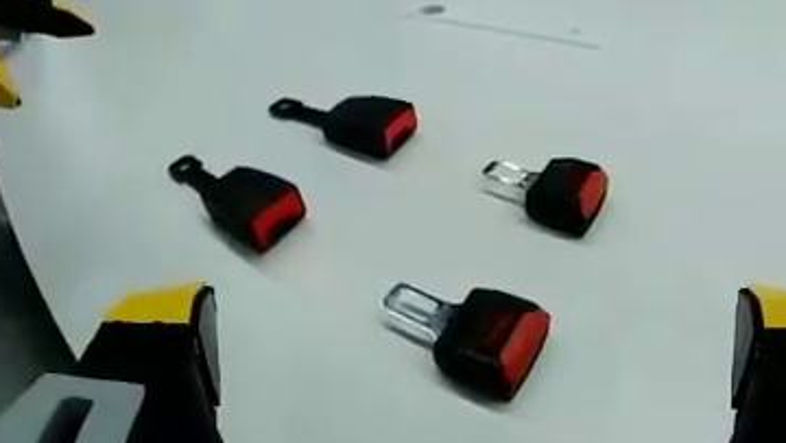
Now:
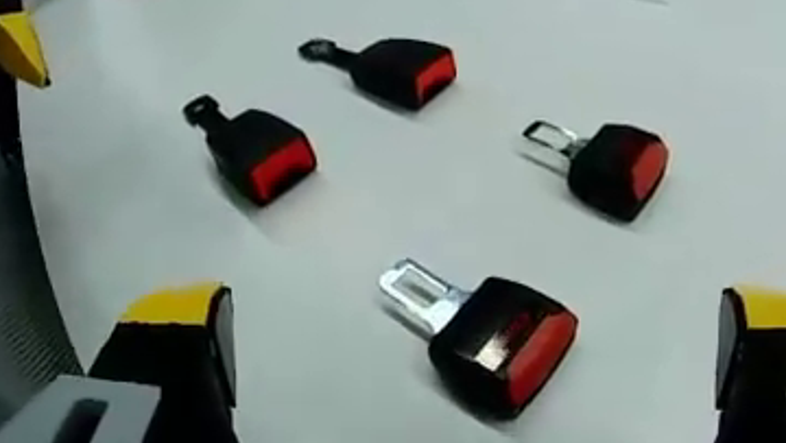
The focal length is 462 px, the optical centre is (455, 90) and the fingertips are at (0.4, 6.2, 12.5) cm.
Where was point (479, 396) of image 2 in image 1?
[478, 383]
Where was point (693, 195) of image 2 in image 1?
[636, 211]
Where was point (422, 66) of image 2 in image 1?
[388, 120]
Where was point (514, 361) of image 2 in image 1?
[504, 353]
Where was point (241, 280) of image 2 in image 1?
[253, 316]
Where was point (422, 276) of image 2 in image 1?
[416, 296]
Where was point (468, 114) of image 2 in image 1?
[430, 159]
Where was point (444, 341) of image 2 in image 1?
[443, 345]
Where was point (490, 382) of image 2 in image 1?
[487, 371]
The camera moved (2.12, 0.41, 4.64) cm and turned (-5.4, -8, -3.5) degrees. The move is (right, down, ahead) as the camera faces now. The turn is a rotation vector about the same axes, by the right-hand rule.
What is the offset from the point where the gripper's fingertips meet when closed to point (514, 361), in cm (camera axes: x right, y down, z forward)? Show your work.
In image 1: (504, 353)
Lens distortion: noticeable, but triangulation still works here
Without the rotation = (504, 353) rotated by (5.4, 8, 3.5) degrees = (552, 307)
Parallax in y = 307 - 361 = -54 px
Pixels from centre = 307 - 90 = 217 px
Depth = (focal length × move down - pixels from centre × move ahead) / parallax = (462 × 0.41 - 217 × 4.64) / (-54) = (189.42 - 1006.88) / (-54) = -817.46 / (-54) = 15.1 cm
Right of the camera ≈ 2.2 cm
Down from the camera ≈ 10.2 cm
Offset = (right, down, depth) - fingertips = (2.2, 10.2, 15.1) - (0.4, 6.2, 12.5) = (1.8, 4.0, 2.6) cm
If I closed now, would that point be between the fingertips? no
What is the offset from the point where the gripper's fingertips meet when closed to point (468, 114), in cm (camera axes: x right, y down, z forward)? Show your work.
In image 1: (430, 159)
Lens distortion: small
Without the rotation = (430, 159) rotated by (5.4, 8, 3.5) degrees = (492, 115)
Parallax in x = 492 - 468 = 24 px
Pixels from centre = 492 - 455 = 37 px
Depth = (focal length × move right - pixels from centre × move ahead) / parallax = (462 × 2.12 - 37 × 4.64) / 24 = (979.44 - 171.68) / 24 = 807.76 / 24 = 33.7 cm
Right of the camera = (x - centre x) × depth / focal length = (468 - 455) × 33.7 / 462 = 0.9 cm
Down from the camera = (y - centre y) × depth / focal length = (114 - 90) × 33.7 / 462 = 1.8 cm
Offset = (right, down, depth) - fingertips = (0.9, 1.8, 33.7) - (0.4, 6.2, 12.5) = (0.5, -4.4, 21.2) cm
If I closed now, would that point be between the fingertips? no
